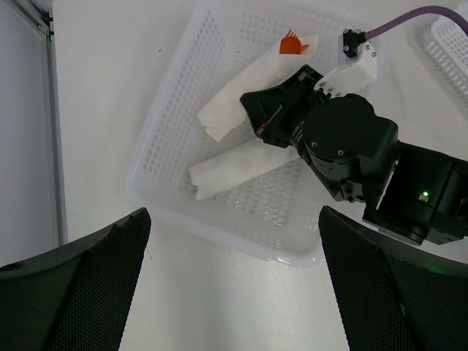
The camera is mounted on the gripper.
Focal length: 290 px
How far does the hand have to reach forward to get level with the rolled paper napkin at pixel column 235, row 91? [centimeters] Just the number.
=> 27.2
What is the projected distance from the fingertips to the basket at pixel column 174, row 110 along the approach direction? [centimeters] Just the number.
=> 24.3
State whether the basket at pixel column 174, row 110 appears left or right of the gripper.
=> left
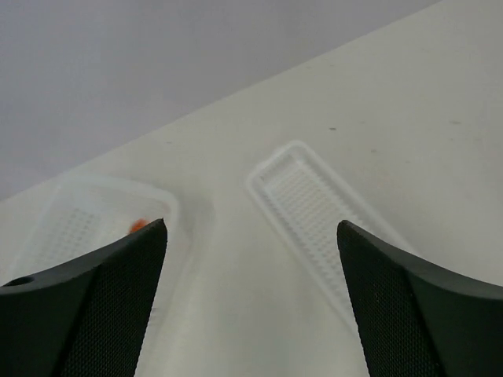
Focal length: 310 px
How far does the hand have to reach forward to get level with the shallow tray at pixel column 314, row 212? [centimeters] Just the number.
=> 15.8
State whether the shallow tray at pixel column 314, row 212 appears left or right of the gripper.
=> right
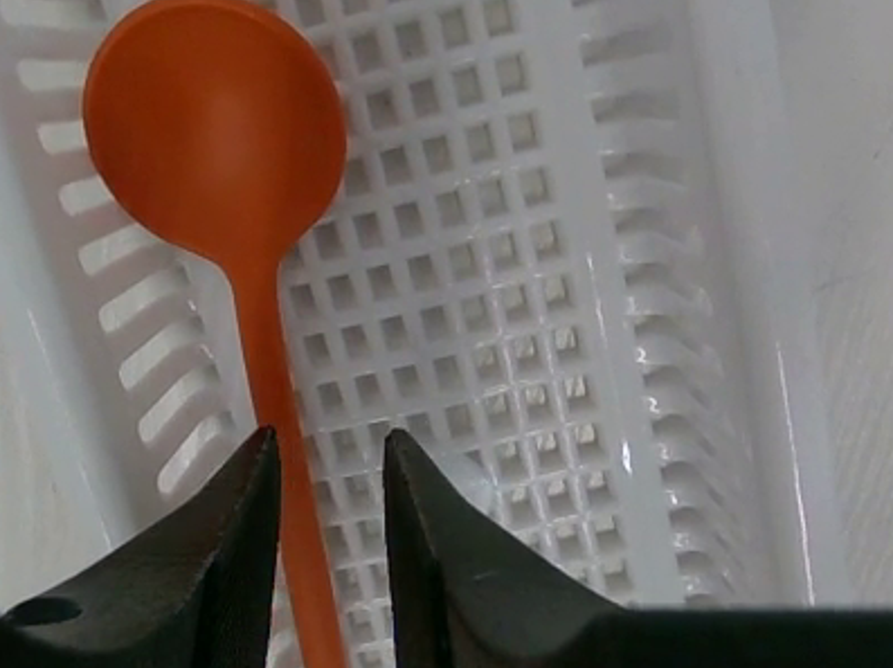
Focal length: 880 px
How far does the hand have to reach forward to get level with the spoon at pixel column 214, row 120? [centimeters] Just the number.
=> 2.4
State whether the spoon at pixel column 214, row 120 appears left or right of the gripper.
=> left
